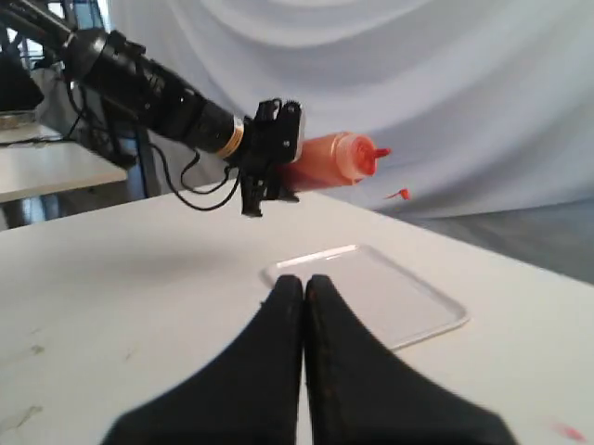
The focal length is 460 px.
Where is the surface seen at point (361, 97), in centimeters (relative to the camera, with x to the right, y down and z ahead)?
(19.3, -31.6, 136.6)

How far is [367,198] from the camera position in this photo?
1.480 meters

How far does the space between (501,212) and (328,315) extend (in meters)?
1.260

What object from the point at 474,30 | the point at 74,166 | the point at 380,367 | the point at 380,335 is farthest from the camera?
the point at 74,166

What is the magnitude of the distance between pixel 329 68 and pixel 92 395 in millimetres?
1151

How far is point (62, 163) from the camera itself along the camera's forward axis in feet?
5.029

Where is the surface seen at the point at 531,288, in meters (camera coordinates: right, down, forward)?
(0.325, 0.118, 0.639)

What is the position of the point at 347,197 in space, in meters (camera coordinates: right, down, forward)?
(0.170, -0.019, 1.525)

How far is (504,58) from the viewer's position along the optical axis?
3.560ft

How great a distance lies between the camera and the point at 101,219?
0.939 meters

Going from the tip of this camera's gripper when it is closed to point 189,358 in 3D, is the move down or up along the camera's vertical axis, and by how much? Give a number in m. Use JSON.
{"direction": "down", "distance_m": 0.143}

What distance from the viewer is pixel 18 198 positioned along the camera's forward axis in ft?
4.192

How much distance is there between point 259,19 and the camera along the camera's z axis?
1512 mm

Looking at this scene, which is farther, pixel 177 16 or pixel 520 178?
pixel 177 16

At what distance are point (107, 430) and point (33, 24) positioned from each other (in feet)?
1.269

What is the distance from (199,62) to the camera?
174.6cm

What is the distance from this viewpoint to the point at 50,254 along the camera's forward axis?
792 millimetres

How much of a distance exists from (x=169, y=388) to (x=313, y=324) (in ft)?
1.455

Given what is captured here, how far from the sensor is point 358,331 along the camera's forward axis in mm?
87

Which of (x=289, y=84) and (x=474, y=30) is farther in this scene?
(x=289, y=84)

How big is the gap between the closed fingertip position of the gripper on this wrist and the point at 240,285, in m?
0.566

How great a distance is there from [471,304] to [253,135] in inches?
14.14

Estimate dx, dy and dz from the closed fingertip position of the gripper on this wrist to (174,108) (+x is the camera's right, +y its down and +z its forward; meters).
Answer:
(-0.127, -0.131, 0.352)

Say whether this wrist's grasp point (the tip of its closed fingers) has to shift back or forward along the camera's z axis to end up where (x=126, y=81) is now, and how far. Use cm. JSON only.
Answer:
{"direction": "forward", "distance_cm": 32.5}

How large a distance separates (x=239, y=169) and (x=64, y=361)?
297 millimetres

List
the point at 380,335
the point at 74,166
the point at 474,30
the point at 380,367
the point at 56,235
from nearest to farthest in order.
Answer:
the point at 380,367, the point at 380,335, the point at 56,235, the point at 474,30, the point at 74,166

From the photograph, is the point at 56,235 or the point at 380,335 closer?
the point at 380,335
